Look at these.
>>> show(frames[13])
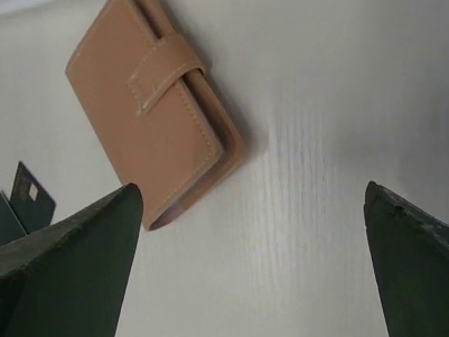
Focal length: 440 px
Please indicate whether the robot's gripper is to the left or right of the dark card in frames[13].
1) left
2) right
2) right
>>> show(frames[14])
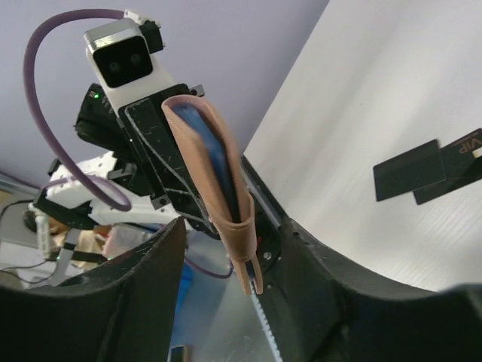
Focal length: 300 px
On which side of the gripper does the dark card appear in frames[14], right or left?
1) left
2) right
2) right
